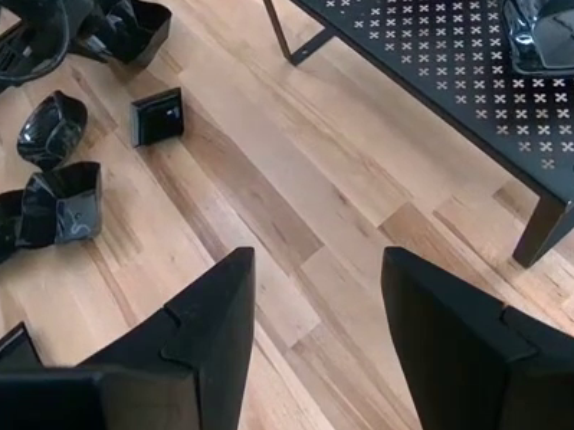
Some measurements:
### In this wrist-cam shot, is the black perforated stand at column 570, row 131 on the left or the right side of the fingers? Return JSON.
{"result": "right"}

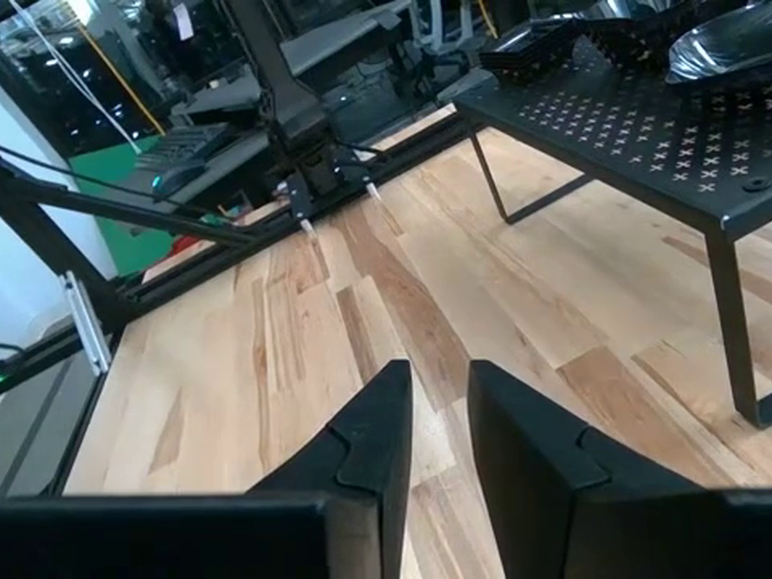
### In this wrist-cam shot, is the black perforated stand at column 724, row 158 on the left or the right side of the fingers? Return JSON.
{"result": "right"}

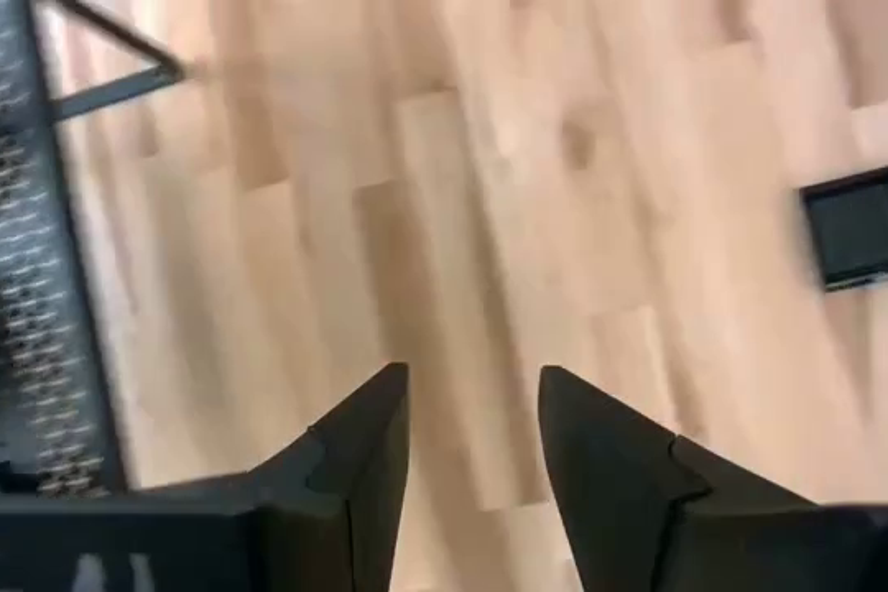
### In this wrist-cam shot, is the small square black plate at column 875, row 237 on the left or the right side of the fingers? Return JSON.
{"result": "right"}

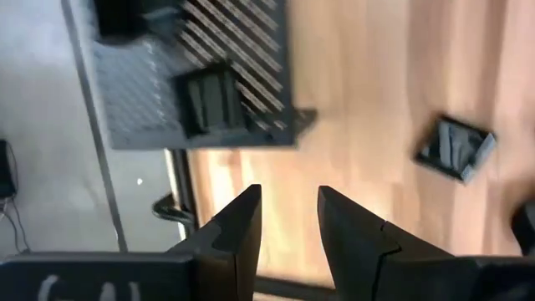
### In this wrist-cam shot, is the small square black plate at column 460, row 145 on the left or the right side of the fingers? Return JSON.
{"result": "right"}

